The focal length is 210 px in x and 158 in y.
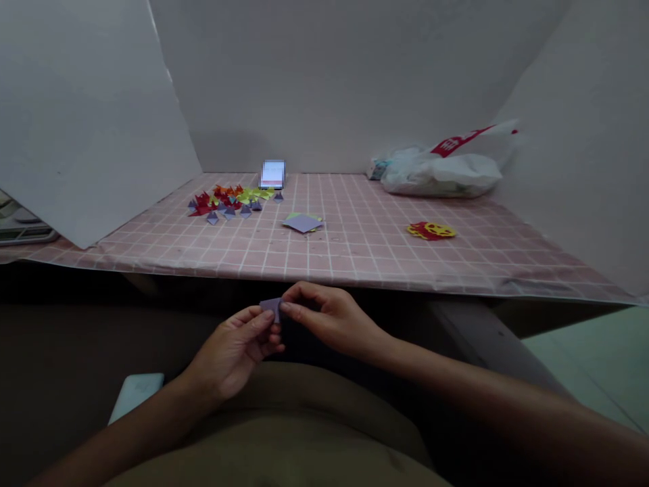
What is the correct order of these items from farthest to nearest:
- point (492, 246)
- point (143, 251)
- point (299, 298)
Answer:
1. point (492, 246)
2. point (143, 251)
3. point (299, 298)

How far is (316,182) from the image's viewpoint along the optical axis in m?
0.741

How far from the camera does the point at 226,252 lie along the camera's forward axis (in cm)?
37.8

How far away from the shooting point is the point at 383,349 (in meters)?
0.211

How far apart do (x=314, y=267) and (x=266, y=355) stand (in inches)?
7.60

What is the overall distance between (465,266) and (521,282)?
0.249 ft

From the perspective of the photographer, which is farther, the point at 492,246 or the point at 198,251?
the point at 492,246

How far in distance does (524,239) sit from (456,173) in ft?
0.773

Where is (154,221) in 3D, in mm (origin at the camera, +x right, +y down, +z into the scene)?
(-422, -77, 445)

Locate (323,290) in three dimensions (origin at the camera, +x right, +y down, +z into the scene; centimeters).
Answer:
(-0.2, 6.7, 23.0)

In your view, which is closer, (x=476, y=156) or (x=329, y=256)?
(x=329, y=256)

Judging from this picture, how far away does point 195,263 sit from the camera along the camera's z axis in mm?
344

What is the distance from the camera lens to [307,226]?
0.482 meters

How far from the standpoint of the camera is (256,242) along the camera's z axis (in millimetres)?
418

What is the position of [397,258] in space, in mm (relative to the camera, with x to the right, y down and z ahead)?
(128, 37, 435)

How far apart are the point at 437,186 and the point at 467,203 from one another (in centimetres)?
9.4

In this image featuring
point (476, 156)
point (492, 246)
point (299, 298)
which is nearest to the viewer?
point (299, 298)

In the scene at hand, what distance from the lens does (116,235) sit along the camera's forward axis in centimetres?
38.0

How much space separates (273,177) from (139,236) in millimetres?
457

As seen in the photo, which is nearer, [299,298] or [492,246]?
[299,298]

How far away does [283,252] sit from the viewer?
0.404m

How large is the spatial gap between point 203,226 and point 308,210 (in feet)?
0.896

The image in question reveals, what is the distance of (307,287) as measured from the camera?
236 mm
